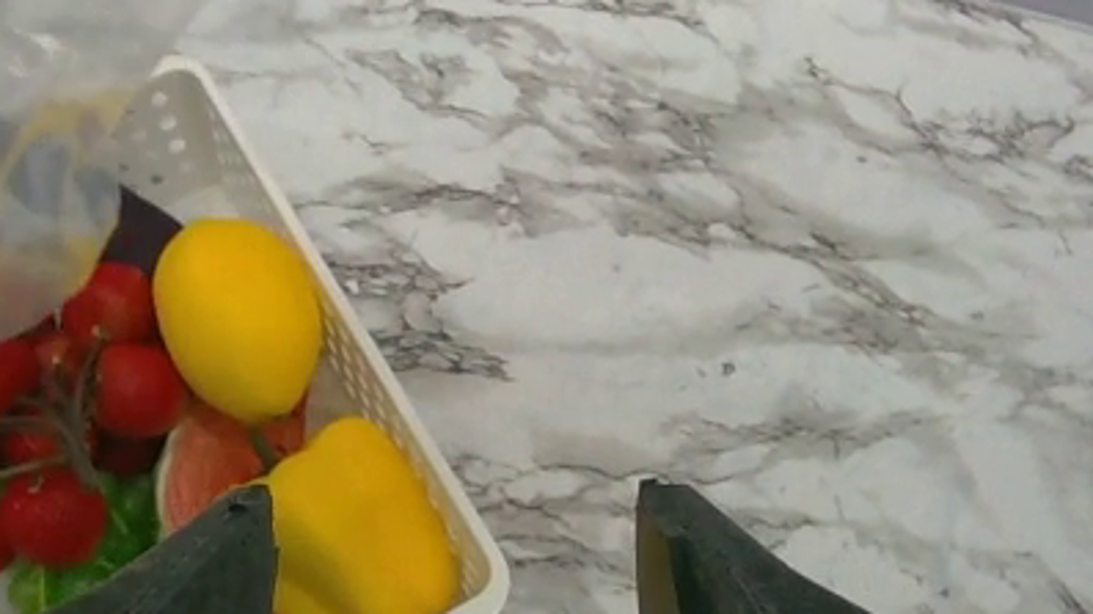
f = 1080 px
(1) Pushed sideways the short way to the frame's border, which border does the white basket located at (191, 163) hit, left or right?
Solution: Left.
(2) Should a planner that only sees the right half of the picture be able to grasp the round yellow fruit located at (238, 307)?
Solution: No.
